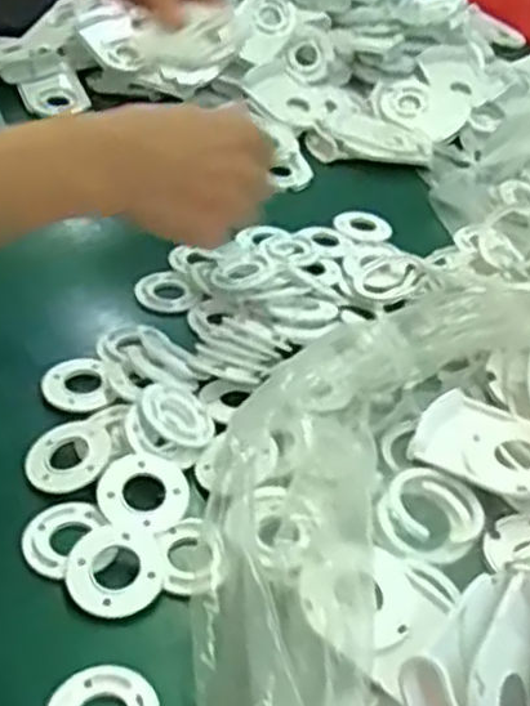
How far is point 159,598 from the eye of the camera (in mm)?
400

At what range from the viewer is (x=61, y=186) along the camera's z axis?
16.99 inches

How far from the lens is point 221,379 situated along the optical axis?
1.672 feet

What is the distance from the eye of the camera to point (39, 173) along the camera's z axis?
0.422m

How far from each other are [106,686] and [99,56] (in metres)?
0.646

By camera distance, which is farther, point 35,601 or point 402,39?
point 402,39

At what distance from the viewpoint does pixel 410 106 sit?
844 millimetres

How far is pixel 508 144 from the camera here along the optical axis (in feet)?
2.300

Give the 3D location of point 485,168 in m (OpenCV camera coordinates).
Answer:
(0.186, -0.156, 0.726)

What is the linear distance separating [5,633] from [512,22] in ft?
3.443

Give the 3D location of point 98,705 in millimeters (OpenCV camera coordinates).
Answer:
(-68, 145, 358)

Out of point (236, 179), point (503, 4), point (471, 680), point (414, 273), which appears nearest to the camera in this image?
point (471, 680)

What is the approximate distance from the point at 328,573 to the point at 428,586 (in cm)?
5.9

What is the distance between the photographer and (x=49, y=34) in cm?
91.7

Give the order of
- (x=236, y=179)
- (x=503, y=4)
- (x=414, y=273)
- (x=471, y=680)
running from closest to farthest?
1. (x=471, y=680)
2. (x=236, y=179)
3. (x=414, y=273)
4. (x=503, y=4)

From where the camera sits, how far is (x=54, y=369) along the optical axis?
51.1 cm

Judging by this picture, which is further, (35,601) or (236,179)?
(236,179)

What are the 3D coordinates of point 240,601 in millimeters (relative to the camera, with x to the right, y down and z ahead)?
(-10, 107, 374)

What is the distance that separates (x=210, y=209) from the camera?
0.493 metres

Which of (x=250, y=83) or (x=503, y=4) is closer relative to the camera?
(x=250, y=83)

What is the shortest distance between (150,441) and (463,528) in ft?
0.556

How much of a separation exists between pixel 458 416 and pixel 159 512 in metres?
0.181

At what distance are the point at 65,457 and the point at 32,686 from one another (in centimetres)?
12.8
